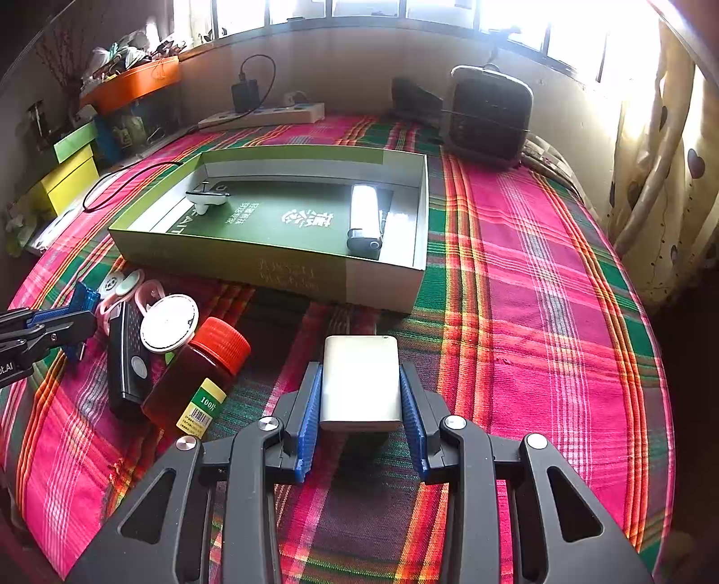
please estimate depth for the silver lighter seen at [365, 220]
In inches, please.
Answer:
7.3 in
how far between the open green box seen at [270, 274] and the black heater seen at [488, 117]
In inches, please.
Answer:
12.7 in
Could you check if the amber bottle seen at [198, 378] is closer to the camera than 2 in?
Answer:
no
How much larger is the depth of the black heater seen at [488, 117] than that of pixel [251, 357], in inches?
Answer:
5.0 in
What's the difference between how far the plaid-covered table seen at [539, 292] is and how far the pale silver block seen at [362, 382] is from the camera, in inches?
Answer:
2.3 in
In terms of distance to the camera, which is greater: pixel [205, 336] or the power strip seen at [265, 115]?
Answer:
the power strip seen at [265, 115]
please estimate depth for the open green box seen at [270, 274]
In inches, please.
Answer:
5.9 in
From this vantage point, how far off is pixel [260, 311], in inches?
Answer:
6.0 in
